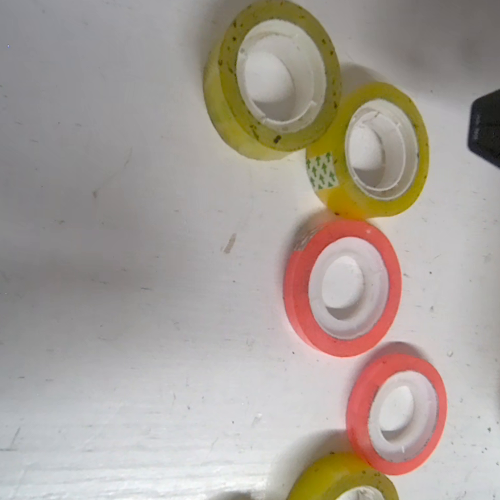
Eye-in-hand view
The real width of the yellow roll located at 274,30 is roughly 5.1cm.
